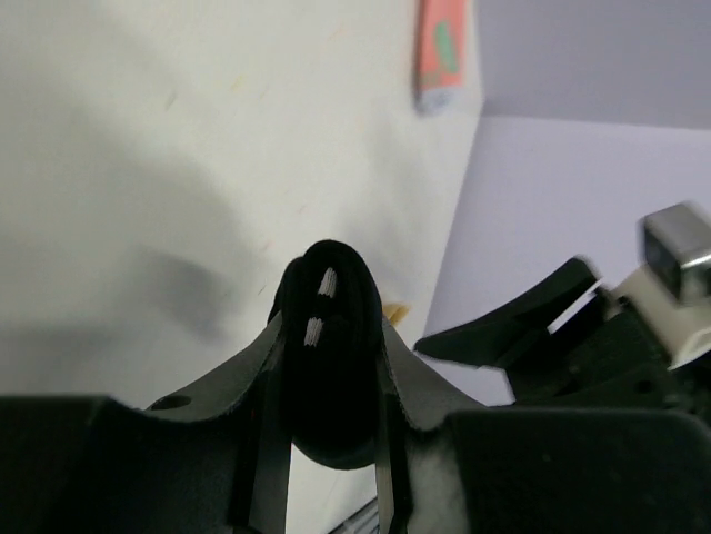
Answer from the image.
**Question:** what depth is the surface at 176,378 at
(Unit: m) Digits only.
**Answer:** 0.220

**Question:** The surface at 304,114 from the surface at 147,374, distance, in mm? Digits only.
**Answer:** 179

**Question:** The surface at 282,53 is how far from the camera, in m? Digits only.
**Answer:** 0.245

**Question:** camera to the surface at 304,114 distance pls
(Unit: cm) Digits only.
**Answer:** 27.8

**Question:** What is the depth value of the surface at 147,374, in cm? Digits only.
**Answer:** 20.2

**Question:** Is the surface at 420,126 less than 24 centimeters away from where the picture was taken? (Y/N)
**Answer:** N

